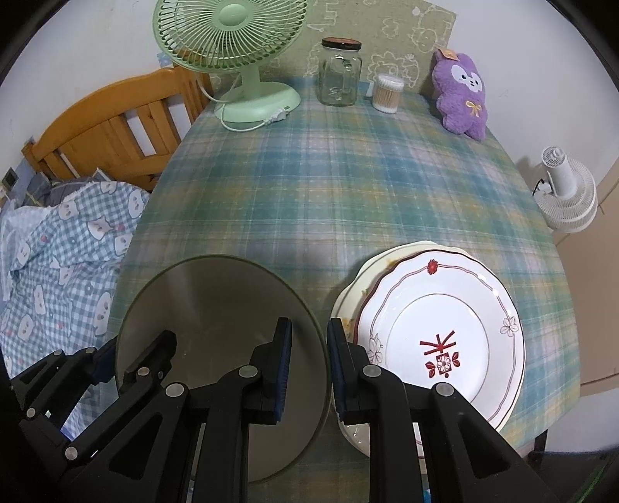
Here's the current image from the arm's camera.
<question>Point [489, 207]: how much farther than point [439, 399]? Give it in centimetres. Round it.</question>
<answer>roughly 23 centimeters</answer>
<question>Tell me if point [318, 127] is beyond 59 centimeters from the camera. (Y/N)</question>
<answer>N</answer>
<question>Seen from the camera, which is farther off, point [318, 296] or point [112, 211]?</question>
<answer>point [112, 211]</answer>
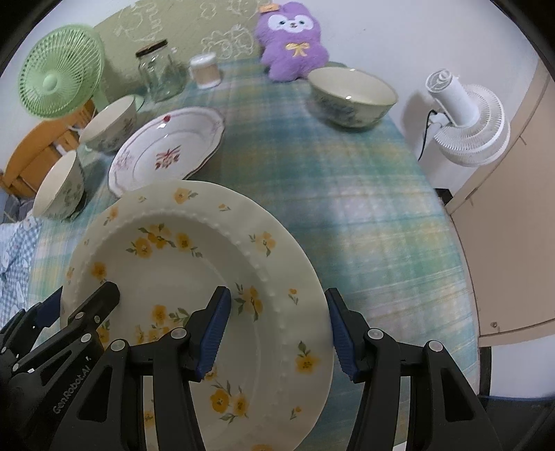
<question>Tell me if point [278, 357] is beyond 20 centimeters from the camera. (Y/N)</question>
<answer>N</answer>
